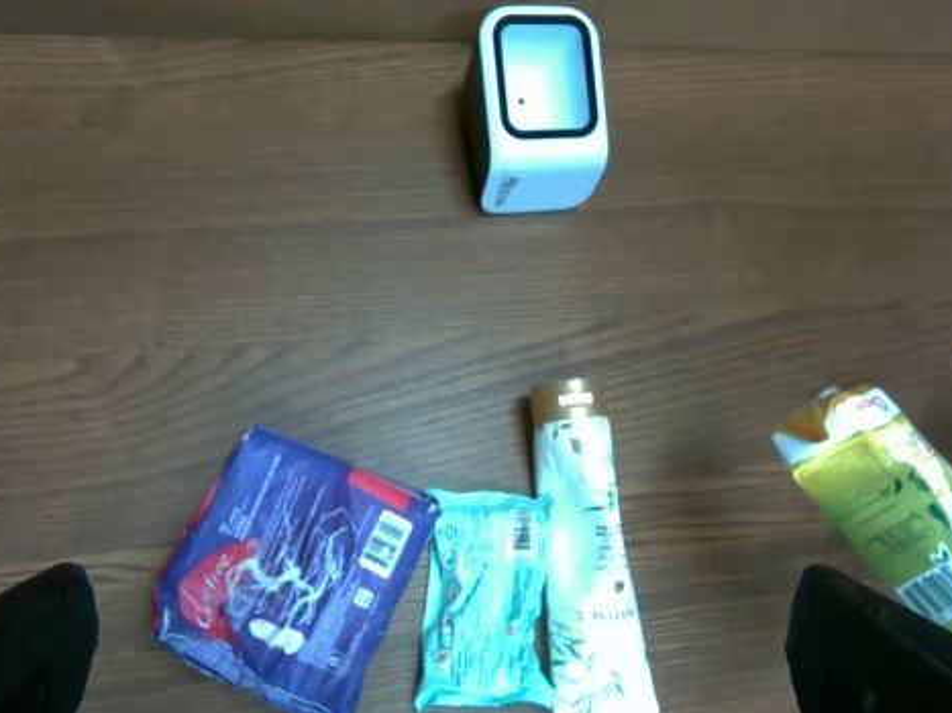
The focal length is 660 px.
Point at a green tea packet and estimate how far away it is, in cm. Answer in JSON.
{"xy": [883, 485], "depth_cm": 31.7}
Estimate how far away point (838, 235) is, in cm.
56.1
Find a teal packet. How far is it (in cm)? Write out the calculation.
Pixel: (494, 522)
Edge pixels: (427, 601), (541, 601)
Span in the image = 541 − 427 = 114 px
Physical span ≈ 6.9 cm
Depth = focal length × physical span ÷ span in the image = 660 × 6.9 ÷ 114 = 39.9 cm
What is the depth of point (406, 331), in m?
0.464
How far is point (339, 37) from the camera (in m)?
0.529
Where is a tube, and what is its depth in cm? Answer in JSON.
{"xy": [594, 620], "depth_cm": 39.1}
